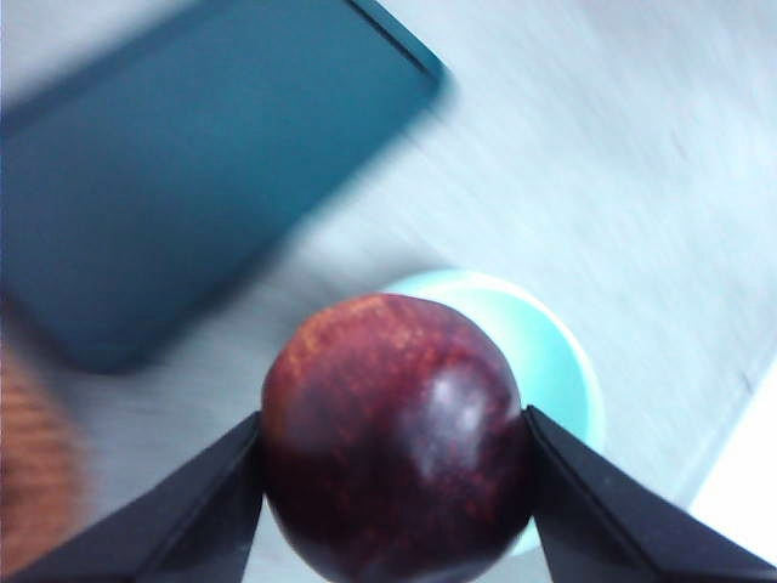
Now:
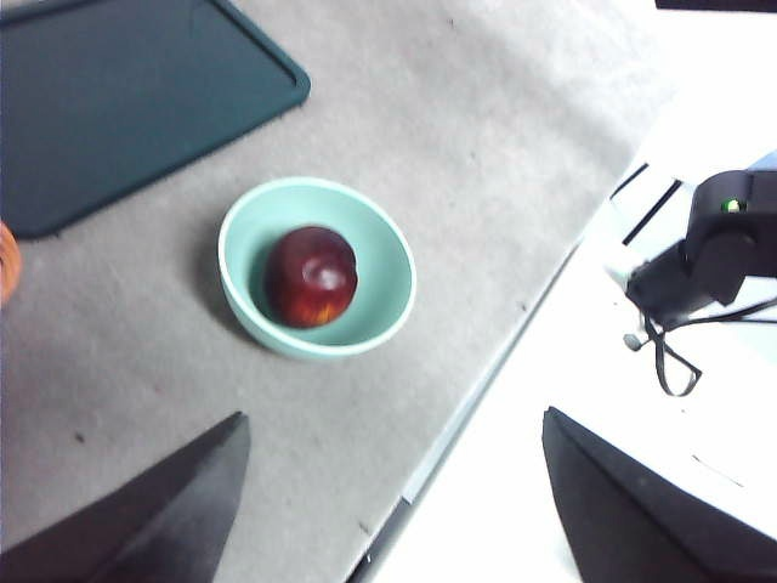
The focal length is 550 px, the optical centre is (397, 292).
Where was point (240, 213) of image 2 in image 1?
hidden
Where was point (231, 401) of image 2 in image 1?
hidden
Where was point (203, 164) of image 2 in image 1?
[308, 223]
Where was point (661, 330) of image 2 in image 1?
out of view
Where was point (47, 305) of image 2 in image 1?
[137, 454]
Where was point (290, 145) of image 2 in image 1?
[418, 172]
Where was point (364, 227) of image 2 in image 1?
[518, 321]
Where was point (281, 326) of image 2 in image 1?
hidden
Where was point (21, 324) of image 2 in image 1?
[109, 483]
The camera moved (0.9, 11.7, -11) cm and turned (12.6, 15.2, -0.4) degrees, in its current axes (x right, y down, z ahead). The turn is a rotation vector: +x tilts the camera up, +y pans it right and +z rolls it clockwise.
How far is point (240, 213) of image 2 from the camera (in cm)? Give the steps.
Same point in image 1: hidden, so can't triangulate
Depth ≈ 33.1 cm
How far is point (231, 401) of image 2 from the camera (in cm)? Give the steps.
Same point in image 1: hidden, so can't triangulate
Depth ≈ 32.2 cm
